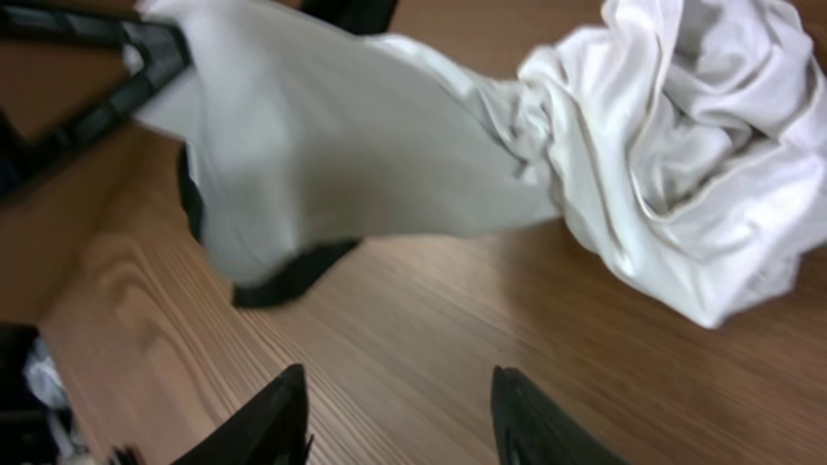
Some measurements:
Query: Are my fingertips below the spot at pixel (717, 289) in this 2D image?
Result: yes
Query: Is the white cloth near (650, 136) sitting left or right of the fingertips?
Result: right
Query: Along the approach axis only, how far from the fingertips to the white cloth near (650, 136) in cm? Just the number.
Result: 16.1
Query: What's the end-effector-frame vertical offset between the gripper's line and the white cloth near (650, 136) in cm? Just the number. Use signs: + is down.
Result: -2.4
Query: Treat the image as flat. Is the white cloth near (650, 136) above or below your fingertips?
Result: above
